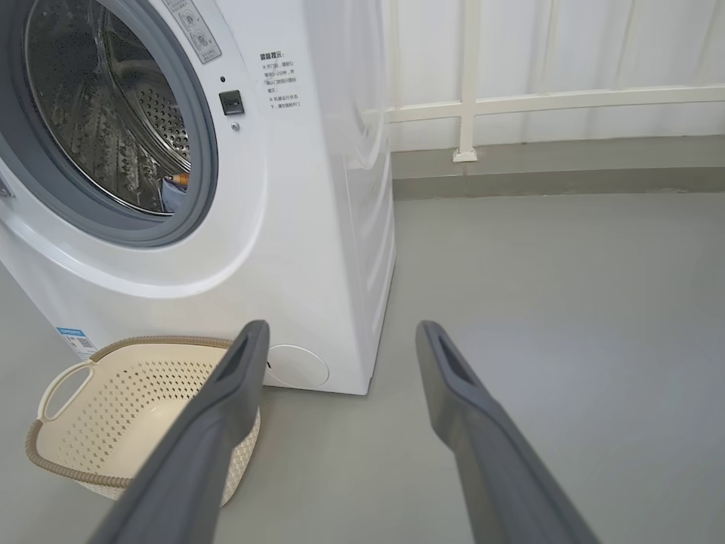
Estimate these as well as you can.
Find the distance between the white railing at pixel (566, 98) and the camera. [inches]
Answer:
~40.4 inches
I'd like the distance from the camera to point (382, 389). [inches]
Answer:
~23.4 inches
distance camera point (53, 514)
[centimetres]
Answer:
~47.4 centimetres
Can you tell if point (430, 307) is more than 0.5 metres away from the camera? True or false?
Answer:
True
